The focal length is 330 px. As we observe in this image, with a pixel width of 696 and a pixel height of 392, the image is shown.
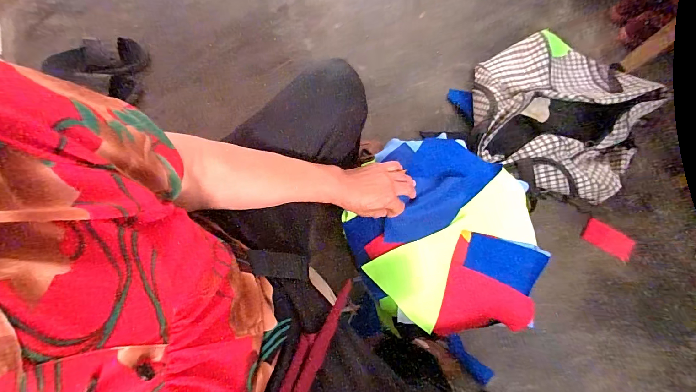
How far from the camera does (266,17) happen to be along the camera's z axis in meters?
1.022

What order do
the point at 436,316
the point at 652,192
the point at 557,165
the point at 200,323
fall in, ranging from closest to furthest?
the point at 200,323 < the point at 436,316 < the point at 557,165 < the point at 652,192

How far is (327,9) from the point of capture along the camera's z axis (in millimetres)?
1048

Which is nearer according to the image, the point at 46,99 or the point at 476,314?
the point at 46,99

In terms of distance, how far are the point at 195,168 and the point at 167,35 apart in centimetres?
89.3

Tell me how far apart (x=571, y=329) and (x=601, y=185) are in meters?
0.380

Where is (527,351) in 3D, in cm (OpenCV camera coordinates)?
(46.2, 40.1, 85.4)

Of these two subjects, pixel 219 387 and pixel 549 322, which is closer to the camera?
pixel 219 387

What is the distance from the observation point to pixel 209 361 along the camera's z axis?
10.63 inches

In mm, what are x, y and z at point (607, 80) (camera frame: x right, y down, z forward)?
(729, -322, 928)

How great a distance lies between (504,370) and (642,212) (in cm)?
57.2

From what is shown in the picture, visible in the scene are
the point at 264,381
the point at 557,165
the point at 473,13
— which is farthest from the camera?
the point at 473,13

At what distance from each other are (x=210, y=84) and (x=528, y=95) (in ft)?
3.008

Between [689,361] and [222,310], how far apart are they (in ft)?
3.796

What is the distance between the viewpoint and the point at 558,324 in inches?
33.71

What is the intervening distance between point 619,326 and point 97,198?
1.124 m

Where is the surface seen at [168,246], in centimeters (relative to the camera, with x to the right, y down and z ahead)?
(-14.0, 3.9, 25.8)

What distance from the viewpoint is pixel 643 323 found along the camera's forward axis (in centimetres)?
86.4

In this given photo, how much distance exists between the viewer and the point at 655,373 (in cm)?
83.0

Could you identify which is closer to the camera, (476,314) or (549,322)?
(476,314)

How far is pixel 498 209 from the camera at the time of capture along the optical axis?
1.949 ft

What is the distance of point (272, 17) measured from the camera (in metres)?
1.021

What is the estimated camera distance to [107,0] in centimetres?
107.9
